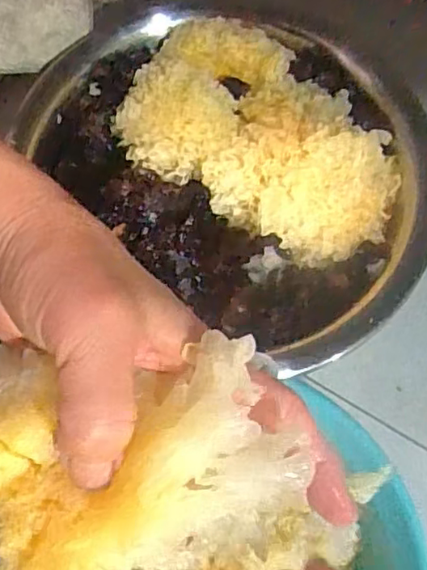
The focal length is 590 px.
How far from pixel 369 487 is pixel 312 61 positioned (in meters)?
0.461

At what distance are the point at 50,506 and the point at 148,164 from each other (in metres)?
0.478

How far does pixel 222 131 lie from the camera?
0.620 meters

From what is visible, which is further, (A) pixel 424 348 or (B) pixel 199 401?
(A) pixel 424 348

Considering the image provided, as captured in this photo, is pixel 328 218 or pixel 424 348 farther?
pixel 424 348

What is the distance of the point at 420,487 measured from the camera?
2.091ft

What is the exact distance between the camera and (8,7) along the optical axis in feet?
2.000

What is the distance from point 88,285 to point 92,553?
0.082 metres

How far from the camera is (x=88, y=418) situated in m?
0.169

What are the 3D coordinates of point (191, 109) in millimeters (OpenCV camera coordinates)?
(-23, -178, 603)

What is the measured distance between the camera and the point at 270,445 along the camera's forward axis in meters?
0.210

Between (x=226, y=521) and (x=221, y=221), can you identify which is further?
(x=221, y=221)

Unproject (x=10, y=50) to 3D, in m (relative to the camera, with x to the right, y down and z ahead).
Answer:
(-0.220, -0.254, 0.626)

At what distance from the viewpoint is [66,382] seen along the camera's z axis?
0.572 feet

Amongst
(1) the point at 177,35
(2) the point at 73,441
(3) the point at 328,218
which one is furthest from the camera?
(1) the point at 177,35

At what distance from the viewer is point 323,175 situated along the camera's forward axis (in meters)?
0.583

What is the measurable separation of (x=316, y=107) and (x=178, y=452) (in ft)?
1.678

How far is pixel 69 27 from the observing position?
0.638 m

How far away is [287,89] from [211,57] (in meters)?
0.090

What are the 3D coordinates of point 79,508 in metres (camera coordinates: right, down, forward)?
(-0.043, 0.072, 0.189)

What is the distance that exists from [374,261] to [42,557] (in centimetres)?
47.7

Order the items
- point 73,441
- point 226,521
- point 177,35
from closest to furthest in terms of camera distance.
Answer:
point 73,441 → point 226,521 → point 177,35

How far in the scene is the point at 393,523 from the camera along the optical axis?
47.7cm
